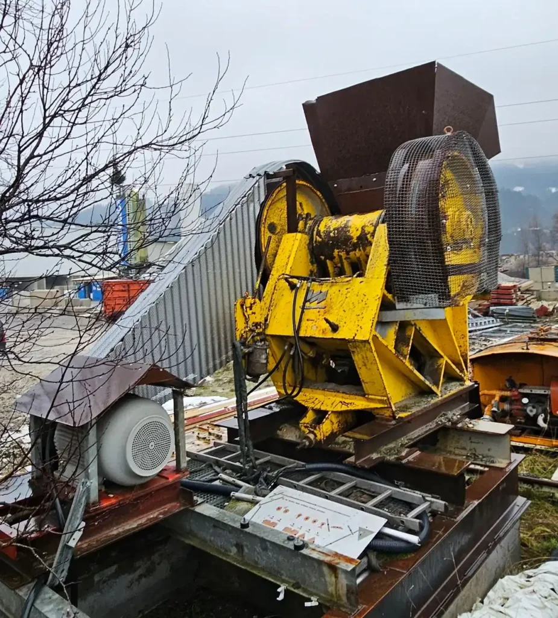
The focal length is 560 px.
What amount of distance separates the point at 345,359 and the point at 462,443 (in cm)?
108

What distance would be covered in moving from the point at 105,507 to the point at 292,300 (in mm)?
1808

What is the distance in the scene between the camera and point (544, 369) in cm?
550

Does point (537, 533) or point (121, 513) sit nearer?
point (121, 513)

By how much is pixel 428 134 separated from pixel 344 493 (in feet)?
8.09

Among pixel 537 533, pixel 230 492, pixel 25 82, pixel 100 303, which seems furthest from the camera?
pixel 537 533

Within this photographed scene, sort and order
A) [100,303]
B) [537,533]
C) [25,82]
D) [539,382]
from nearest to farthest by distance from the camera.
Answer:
[25,82], [100,303], [537,533], [539,382]

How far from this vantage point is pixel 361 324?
336 centimetres

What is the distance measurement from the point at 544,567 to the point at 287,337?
203 centimetres

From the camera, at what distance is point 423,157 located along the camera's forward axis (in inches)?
131

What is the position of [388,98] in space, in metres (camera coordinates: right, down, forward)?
(0.78, -1.51, 4.00)

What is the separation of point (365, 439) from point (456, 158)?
179 cm

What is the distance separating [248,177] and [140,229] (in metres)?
2.15

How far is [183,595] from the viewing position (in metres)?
3.52

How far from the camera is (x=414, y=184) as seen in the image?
329 centimetres

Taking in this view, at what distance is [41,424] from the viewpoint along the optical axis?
2898 mm

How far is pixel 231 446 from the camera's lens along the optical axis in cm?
415

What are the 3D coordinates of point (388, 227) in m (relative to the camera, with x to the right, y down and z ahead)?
(0.66, -0.49, 3.35)

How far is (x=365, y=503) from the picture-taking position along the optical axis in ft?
10.5

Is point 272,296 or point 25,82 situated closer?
point 25,82

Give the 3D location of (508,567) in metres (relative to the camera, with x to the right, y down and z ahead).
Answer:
(1.51, 1.70, 3.67)

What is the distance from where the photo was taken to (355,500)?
10.7 feet

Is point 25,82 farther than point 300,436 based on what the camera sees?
No
